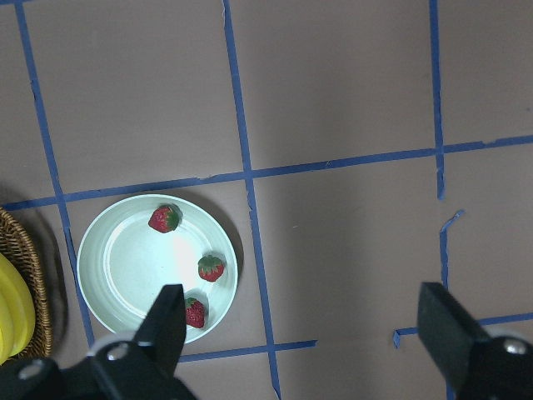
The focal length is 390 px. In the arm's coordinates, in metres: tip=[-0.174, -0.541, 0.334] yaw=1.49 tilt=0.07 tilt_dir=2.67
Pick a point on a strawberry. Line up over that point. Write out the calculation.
Strawberry: at (210, 264)
Going straight down, the gripper lands at: (282, 190)
Gap right in the image ≈ -0.089 m
Gap up in the image ≈ -0.083 m
Image right, in the arm's axes = (cos(yaw), sin(yaw)) = (cos(1.49), sin(1.49)) = (0.081, 0.997)
Image up, in the arm's axes = (-sin(yaw), cos(yaw)) = (-0.997, 0.081)
Move = gap right * image right + gap up * image up = -0.089 * (0.081, 0.997) + (-0.083) * (-0.997, 0.081) = (0.076, -0.095) m
Goal = tip + move = (-0.174, -0.541) + (0.076, -0.095) = (-0.098, -0.636) m
Length of the move = sqrt(0.076^2 + (-0.095)^2) = 0.122 m
Lined up before the move (within 0.02 m)? 0.122 >= 0.02, so no
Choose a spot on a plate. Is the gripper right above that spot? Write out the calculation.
Plate: at (127, 258)
Going straight down, the gripper lands at: (282, 190)
Gap right in the image ≈ -0.198 m
Gap up in the image ≈ -0.082 m
Image right, in the arm's axes = (cos(yaw), sin(yaw)) = (cos(1.49), sin(1.49)) = (0.081, 0.997)
Image up, in the arm's axes = (-sin(yaw), cos(yaw)) = (-0.997, 0.081)
Move = gap right * image right + gap up * image up = -0.198 * (0.081, 0.997) + (-0.082) * (-0.997, 0.081) = (0.066, -0.204) m
Goal = tip + move = (-0.174, -0.541) + (0.066, -0.204) = (-0.108, -0.745) m
Length of the move = sqrt(0.066^2 + (-0.204)^2) = 0.214 m
Lined up (within 0.02 m)? 0.214 >= 0.02, so no
